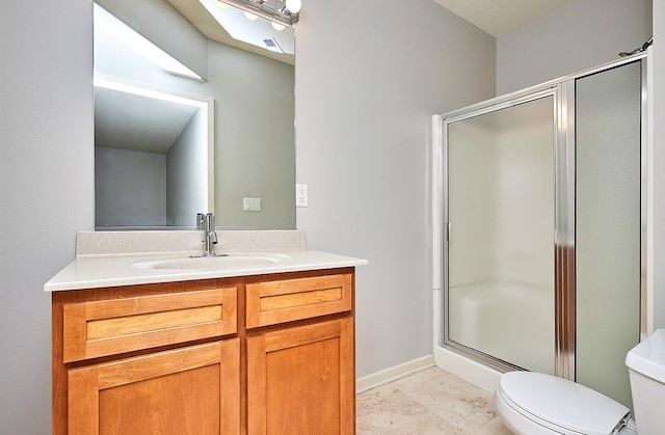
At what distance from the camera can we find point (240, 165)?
5.34 ft

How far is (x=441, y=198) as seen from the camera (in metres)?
2.24

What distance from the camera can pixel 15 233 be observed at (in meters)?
1.18

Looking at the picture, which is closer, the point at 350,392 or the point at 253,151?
the point at 350,392

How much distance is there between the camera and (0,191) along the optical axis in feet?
3.80

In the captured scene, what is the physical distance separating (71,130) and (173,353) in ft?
3.19

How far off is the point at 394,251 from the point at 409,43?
1360 millimetres

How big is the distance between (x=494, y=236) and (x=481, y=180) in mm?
352

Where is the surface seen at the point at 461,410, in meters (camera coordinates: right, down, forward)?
(0.67, 0.99, 1.71)

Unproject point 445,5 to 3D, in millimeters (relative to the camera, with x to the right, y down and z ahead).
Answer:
(795, -1495, 2342)

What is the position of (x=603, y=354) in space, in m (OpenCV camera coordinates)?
(1.24, 0.63, 1.52)

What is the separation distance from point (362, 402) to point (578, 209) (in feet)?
4.83

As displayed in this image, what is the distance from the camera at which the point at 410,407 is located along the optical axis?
5.74ft

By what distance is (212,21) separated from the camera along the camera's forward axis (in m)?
1.56

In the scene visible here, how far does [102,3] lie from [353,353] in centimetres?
169

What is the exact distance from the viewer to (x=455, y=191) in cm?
218

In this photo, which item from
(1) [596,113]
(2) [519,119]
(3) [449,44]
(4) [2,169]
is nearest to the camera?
(4) [2,169]

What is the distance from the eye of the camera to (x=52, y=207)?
1237 mm

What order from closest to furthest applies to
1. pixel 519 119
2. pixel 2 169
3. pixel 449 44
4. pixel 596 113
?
pixel 2 169
pixel 596 113
pixel 519 119
pixel 449 44

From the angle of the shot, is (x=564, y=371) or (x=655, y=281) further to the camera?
(x=564, y=371)

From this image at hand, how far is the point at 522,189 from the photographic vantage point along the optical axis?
1.87m

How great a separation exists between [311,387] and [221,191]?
0.95 m

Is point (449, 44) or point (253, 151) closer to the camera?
point (253, 151)
